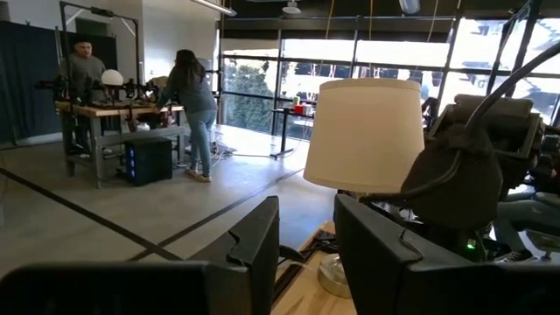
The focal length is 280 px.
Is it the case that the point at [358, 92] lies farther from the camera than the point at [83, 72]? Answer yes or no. No.
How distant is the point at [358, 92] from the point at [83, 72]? 12 feet.
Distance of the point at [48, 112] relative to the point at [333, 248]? 16 feet.
